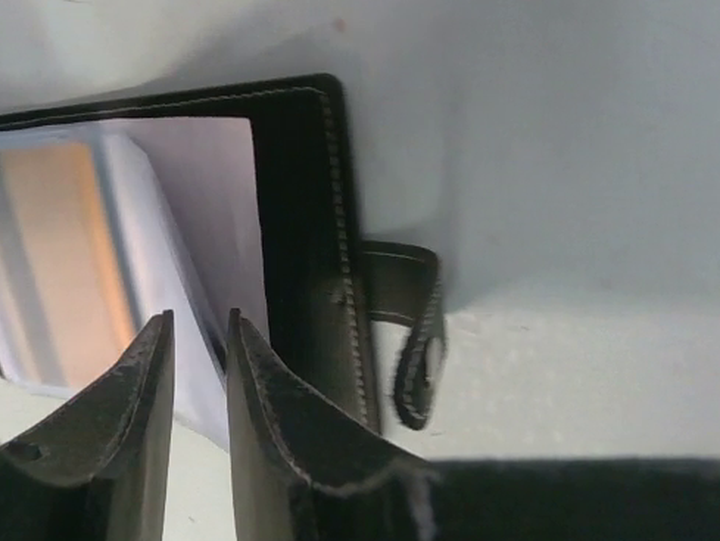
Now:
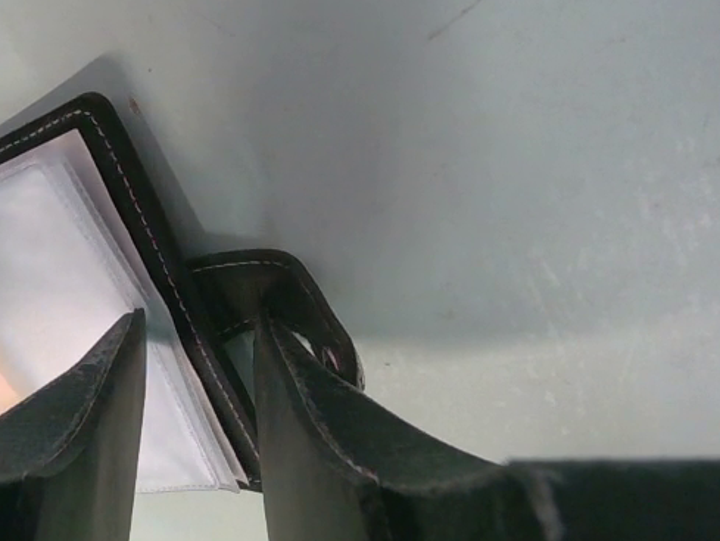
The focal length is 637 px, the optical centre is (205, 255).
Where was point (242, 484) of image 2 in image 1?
hidden
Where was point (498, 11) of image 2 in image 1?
out of view
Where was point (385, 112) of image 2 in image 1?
[601, 65]
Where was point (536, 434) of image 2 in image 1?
[667, 425]
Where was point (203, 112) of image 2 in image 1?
[409, 41]
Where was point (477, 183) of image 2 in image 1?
[680, 150]
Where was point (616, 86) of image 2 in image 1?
out of view
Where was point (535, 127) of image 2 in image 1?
out of view
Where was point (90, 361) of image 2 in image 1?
on the gripper
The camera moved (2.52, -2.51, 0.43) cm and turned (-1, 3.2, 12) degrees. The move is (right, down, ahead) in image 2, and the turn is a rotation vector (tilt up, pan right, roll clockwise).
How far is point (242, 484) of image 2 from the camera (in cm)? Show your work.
Same point in image 1: hidden, so can't triangulate
Depth ≈ 17.1 cm
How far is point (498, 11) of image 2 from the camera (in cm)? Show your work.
Same point in image 1: out of view, so can't triangulate
Depth ≈ 10.0 cm
